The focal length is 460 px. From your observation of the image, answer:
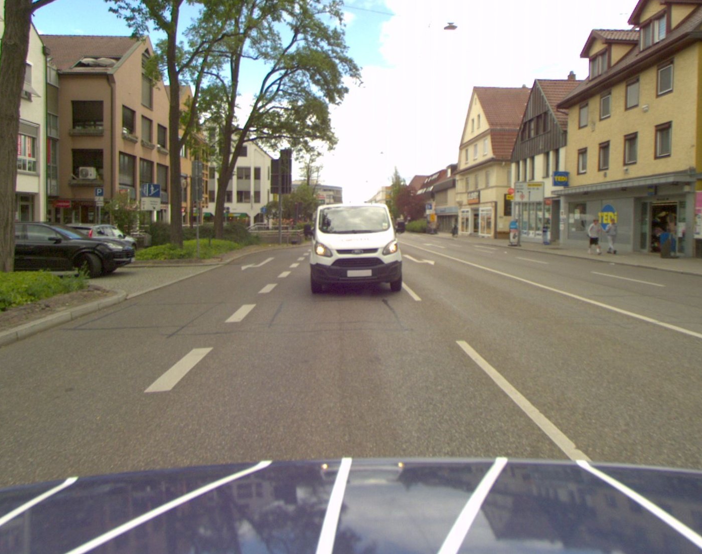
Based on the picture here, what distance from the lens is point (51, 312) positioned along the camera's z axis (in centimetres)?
783

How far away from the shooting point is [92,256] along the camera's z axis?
13752 mm

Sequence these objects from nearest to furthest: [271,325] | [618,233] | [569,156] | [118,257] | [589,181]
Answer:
[271,325]
[118,257]
[618,233]
[589,181]
[569,156]

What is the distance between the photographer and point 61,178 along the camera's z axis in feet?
98.9

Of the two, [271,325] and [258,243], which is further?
[258,243]

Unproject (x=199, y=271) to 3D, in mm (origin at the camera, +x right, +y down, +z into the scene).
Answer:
(-5293, -225, 15950)

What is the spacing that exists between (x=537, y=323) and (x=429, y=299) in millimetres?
2663

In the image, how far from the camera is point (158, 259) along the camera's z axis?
694 inches

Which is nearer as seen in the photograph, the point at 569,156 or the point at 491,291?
the point at 491,291

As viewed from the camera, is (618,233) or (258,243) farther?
(258,243)

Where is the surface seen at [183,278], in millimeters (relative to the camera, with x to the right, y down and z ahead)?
(-5119, 14, 14002)

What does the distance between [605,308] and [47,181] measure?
2976cm

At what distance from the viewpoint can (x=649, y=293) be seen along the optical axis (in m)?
10.5

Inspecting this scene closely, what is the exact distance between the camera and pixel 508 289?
10733 mm

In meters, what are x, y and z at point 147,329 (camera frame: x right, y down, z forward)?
(-3.35, 0.82, 7.61)

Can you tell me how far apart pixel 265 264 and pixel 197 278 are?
14.9ft

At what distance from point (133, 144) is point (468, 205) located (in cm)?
3326

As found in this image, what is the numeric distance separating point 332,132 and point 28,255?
56.0 ft

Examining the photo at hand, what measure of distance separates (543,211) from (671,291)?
2167 cm

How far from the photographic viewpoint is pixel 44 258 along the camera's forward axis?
13.2m

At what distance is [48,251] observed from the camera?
13207 mm

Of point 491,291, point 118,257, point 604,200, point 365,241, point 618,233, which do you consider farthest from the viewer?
point 604,200

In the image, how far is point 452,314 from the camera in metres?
8.25
